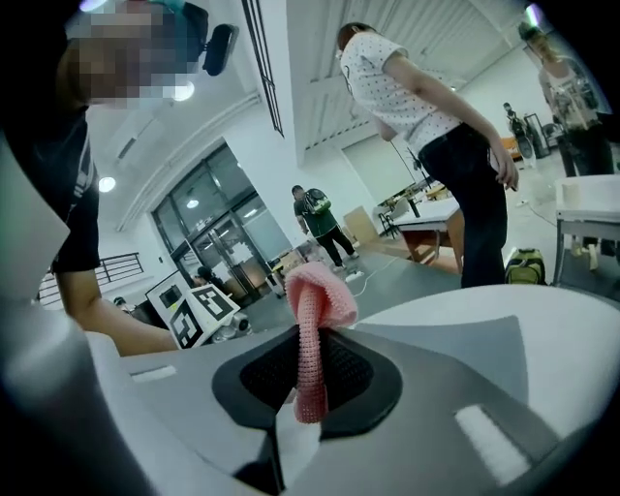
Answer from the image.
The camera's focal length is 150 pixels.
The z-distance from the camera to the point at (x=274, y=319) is 230.4 cm.
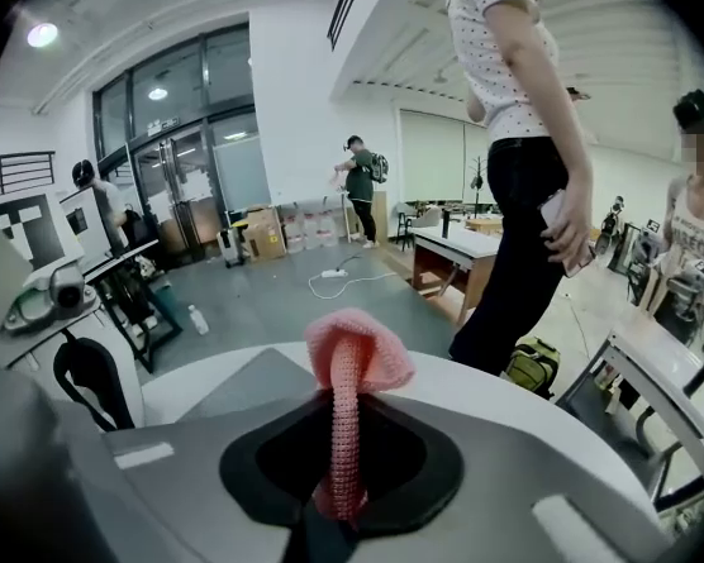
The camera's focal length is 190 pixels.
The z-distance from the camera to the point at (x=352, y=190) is 276.5 cm.
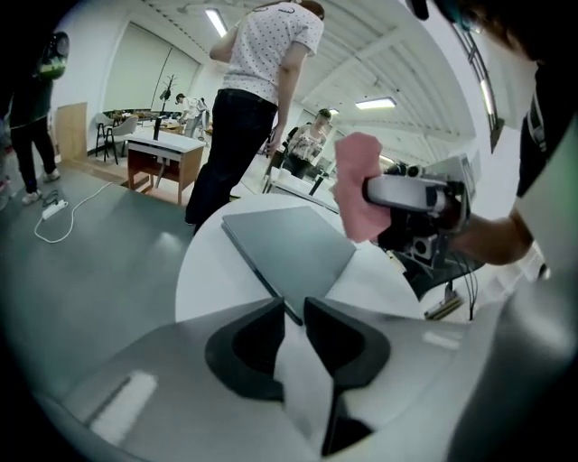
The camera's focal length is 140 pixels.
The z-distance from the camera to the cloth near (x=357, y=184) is 11.0 cm.
